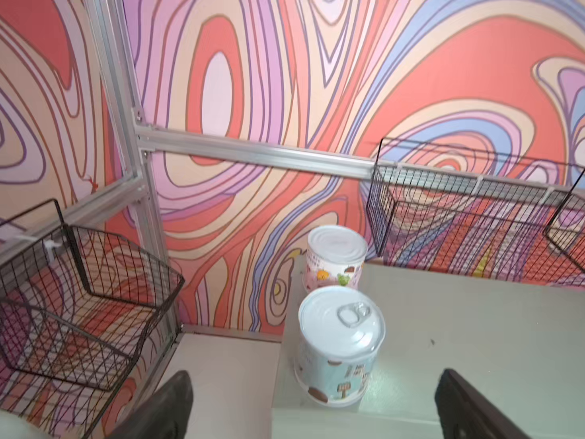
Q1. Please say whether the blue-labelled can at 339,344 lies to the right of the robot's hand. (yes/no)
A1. yes

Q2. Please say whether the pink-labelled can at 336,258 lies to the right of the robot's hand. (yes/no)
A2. yes

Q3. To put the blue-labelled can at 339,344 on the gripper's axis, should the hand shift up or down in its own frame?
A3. down

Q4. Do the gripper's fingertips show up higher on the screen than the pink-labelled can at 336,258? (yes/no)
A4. no

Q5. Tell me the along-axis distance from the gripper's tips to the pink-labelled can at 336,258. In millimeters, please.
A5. 202 millimeters

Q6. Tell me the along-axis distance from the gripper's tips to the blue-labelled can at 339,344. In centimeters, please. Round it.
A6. 9 centimeters

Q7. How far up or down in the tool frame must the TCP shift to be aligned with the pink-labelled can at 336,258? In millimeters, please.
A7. down 73 millimeters

